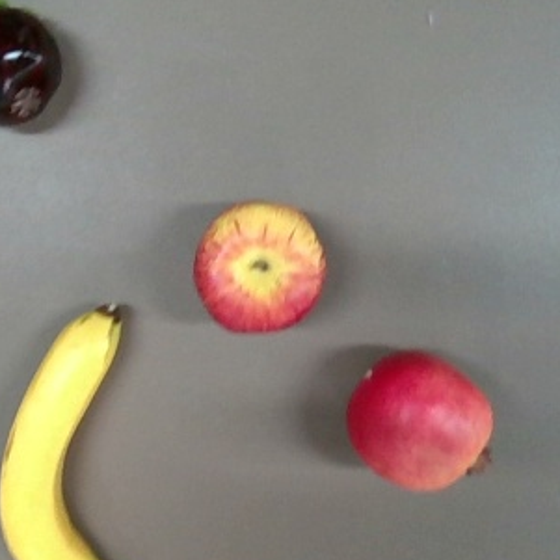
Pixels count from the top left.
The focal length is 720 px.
Q: With left and right reversed by mistake, which of the curved yellow banana or the apple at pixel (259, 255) would be picked as 'the one on the left'?
A: The apple
Q: If you scanned the image starting at its left edge, which would you reach last, the curved yellow banana or the apple?
A: The apple
